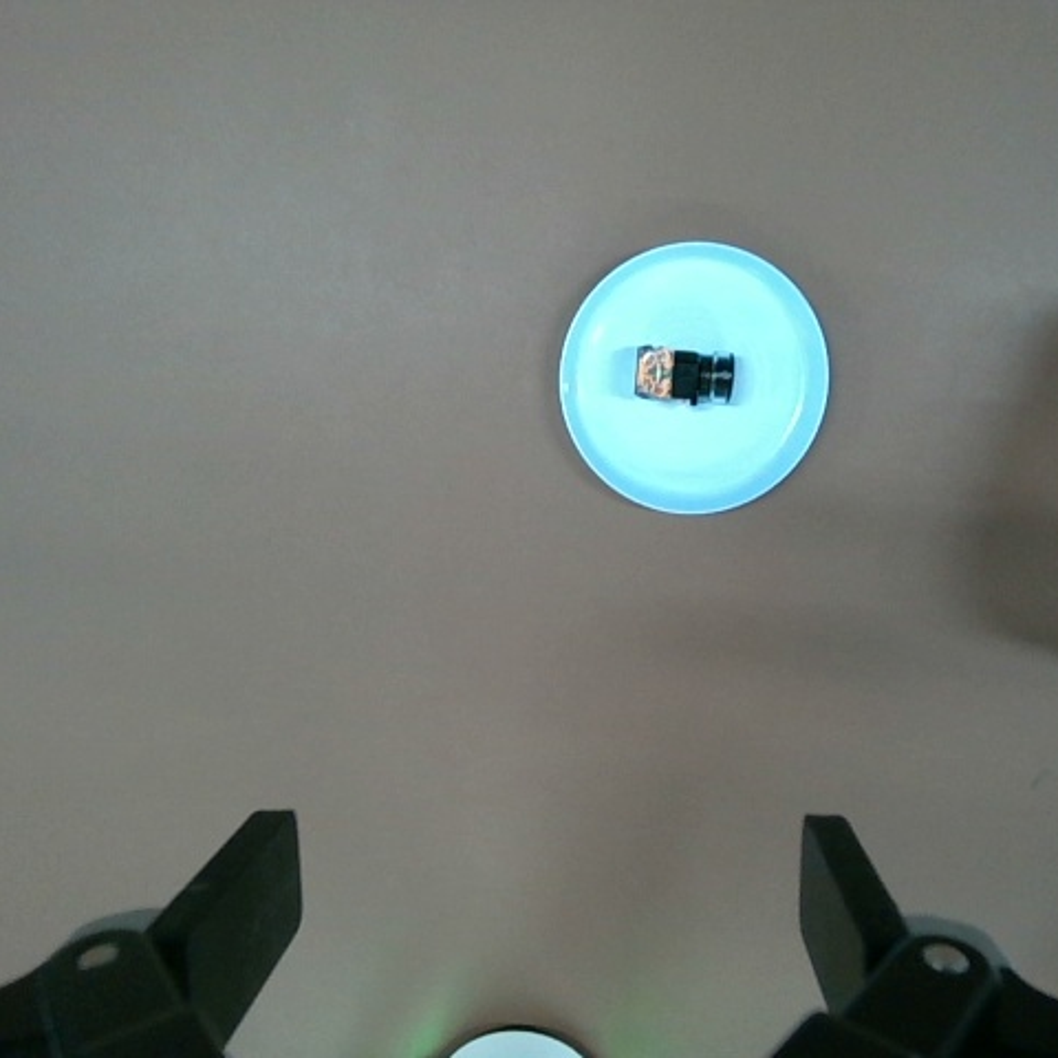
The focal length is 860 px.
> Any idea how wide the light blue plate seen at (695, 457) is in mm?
187 millimetres
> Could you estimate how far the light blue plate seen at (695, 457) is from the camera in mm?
613 millimetres
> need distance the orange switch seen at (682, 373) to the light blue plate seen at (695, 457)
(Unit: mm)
66 millimetres
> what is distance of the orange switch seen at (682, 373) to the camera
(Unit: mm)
575 millimetres
